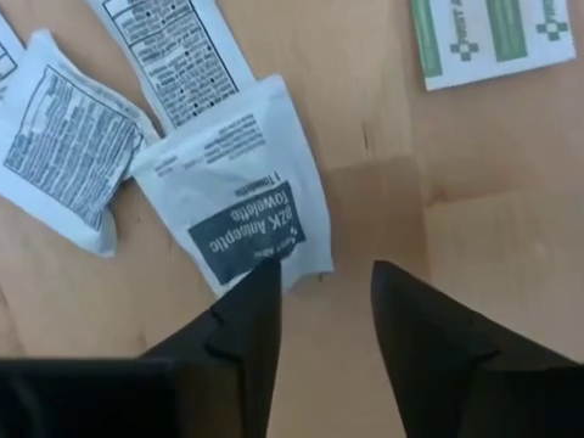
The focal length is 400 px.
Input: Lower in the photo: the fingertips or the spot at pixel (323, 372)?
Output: the spot at pixel (323, 372)
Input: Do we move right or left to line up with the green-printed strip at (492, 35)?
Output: right
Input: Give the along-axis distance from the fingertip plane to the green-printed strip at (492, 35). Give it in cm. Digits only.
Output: 0.7
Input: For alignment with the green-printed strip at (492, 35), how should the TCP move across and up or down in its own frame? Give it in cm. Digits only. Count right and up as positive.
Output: 3.7, 6.4
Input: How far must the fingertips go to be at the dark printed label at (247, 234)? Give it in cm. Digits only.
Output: 2.8
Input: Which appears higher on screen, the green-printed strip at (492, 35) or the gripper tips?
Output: the green-printed strip at (492, 35)
